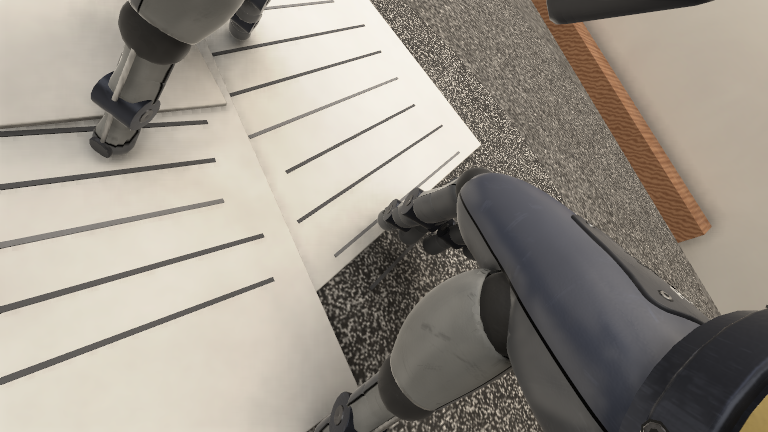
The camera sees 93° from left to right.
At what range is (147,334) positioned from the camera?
0.477 ft

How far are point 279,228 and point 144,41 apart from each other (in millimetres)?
100

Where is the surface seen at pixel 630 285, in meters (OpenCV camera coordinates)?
(0.053, 0.015, 0.080)

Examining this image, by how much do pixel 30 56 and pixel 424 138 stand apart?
237mm

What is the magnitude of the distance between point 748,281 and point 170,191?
4.765 ft

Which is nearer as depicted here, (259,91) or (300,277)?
(300,277)

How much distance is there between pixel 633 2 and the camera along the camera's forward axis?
47 millimetres

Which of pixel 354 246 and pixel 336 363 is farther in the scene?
pixel 354 246

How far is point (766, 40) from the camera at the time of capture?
95.2 centimetres

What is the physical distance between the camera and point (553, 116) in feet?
1.635

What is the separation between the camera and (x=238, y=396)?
0.154 m

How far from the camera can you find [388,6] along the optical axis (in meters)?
0.371

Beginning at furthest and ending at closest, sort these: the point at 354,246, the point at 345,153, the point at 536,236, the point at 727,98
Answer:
the point at 727,98 → the point at 345,153 → the point at 354,246 → the point at 536,236

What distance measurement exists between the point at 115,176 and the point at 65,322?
63mm

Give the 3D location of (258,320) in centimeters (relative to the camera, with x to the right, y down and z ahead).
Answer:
(-5.8, 4.8, 17.1)

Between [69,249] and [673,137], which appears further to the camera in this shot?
[673,137]

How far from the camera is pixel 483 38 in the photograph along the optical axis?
474 mm

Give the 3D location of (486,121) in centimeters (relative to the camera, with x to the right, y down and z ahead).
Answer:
(10.7, -9.9, 38.6)

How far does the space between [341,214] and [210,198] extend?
0.075 meters

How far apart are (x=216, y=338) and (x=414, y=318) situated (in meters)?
0.098

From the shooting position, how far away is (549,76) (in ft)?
1.827

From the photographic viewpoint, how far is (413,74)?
339mm

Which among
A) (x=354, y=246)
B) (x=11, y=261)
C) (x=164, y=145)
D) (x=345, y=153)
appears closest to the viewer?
(x=11, y=261)
